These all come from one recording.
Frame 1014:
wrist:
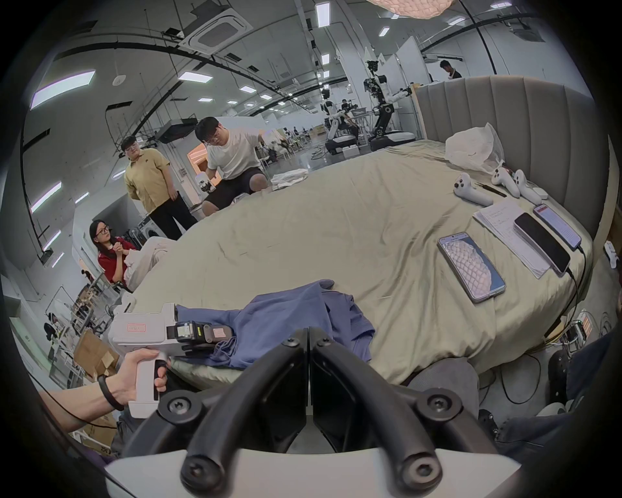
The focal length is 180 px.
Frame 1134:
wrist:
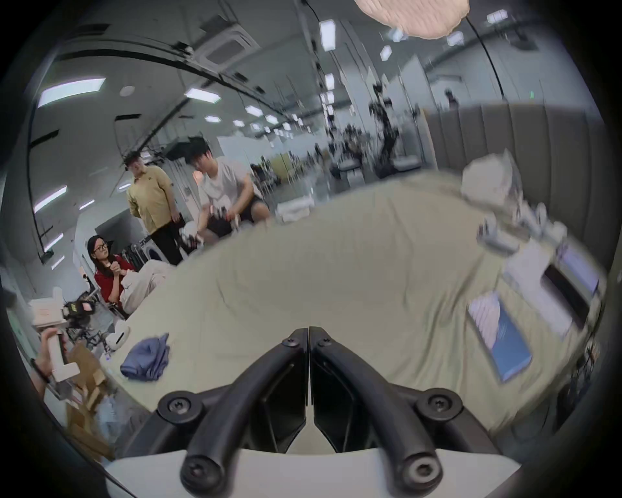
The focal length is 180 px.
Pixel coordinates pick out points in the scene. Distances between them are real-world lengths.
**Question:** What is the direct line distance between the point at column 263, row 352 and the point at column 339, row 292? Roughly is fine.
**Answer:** The distance from the point at column 263, row 352 to the point at column 339, row 292 is 209 millimeters.

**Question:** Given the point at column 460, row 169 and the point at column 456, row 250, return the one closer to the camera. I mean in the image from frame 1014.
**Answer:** Of the point at column 460, row 169 and the point at column 456, row 250, the camera is closer to the point at column 456, row 250.

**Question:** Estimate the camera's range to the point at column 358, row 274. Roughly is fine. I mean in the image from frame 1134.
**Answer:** Along the camera's viewing axis, the point at column 358, row 274 is 424 millimeters out.

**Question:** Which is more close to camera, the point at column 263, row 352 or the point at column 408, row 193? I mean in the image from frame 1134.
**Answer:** The nearer to the camera, of the point at column 263, row 352 and the point at column 408, row 193, is the point at column 263, row 352.

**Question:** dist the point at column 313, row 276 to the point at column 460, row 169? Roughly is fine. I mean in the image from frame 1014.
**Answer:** Straight-line distance, the point at column 313, row 276 to the point at column 460, row 169: 635 millimeters.

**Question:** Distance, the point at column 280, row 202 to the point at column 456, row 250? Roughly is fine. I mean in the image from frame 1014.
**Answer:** The segment joining the point at column 280, row 202 and the point at column 456, row 250 has a length of 714 millimeters.

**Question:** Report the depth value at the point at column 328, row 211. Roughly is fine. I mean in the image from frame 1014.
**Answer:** The distance between the lens and the point at column 328, row 211 is 560 millimeters.

